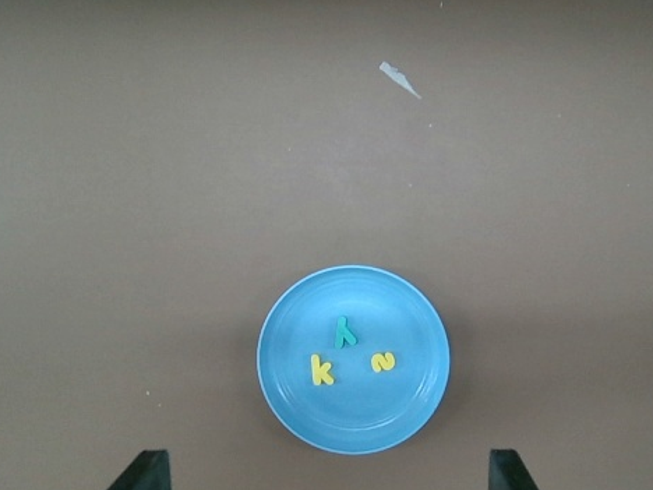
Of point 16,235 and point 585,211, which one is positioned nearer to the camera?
point 585,211

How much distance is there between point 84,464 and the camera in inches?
23.81

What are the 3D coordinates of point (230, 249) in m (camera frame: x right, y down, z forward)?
(-0.101, 0.005, 0.586)

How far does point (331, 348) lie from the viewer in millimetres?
573

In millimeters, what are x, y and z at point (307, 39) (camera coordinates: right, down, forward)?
(-19, -215, 574)

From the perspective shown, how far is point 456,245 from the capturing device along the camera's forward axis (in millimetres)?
567

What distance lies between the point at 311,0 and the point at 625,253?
0.43 metres

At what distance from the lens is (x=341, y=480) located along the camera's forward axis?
582 millimetres

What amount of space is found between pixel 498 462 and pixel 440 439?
1.538 feet

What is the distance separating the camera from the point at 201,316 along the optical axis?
59.0 cm

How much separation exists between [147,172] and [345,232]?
220 millimetres

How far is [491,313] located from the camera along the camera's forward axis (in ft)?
1.85

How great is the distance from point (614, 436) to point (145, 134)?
0.60m

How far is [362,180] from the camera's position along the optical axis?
22.57 inches

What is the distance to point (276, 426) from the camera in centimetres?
58.7

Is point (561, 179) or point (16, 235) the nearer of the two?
point (561, 179)

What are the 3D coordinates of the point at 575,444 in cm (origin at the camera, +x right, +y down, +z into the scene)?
(27.0, 21.7, 56.1)

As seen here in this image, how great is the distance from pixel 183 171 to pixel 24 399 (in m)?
0.31

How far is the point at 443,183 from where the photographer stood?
22.30 inches

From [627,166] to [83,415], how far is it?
2.116 ft

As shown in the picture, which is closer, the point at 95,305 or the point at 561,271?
the point at 561,271
